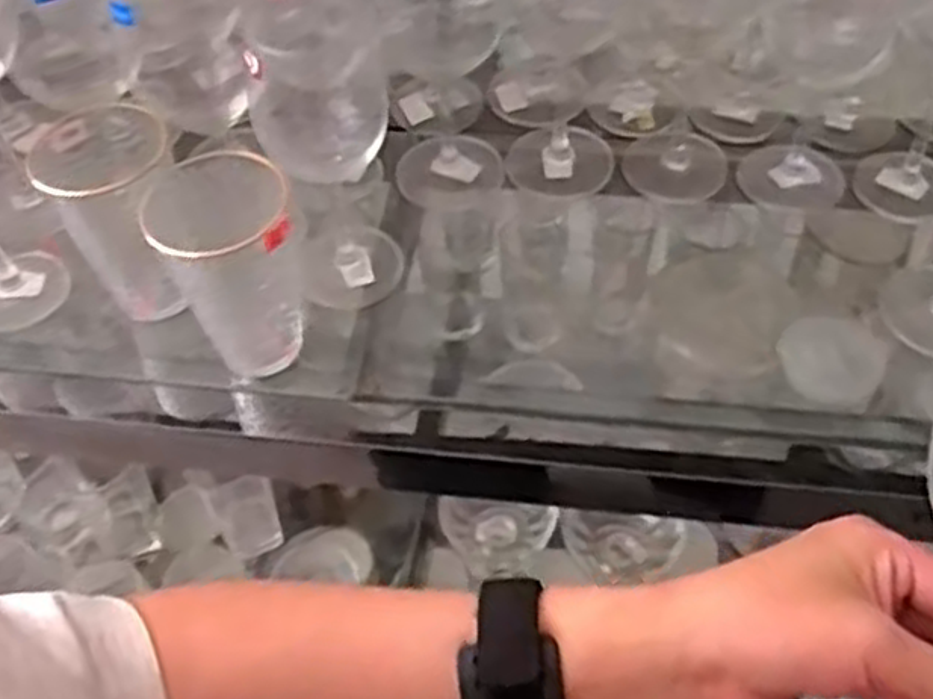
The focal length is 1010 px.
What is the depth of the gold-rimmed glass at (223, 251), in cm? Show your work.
Opposite edges: (168, 166), (294, 364)
True span ≈ 14.2 cm
Span in the image = √((294 - 168)² + (364 - 166)²) = 235 px
Depth = focal length · true span / span in the image = 1010 · 14.2 / 235 = 61.0 cm
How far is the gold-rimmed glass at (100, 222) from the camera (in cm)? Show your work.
Opposite edges: (112, 103), (133, 321)
True span ≈ 14.0 cm
Span in the image = √((133 - 112)² + (321 - 103)²) = 219 px
Depth = focal length · true span / span in the image = 1010 · 14.0 / 219 = 64.6 cm
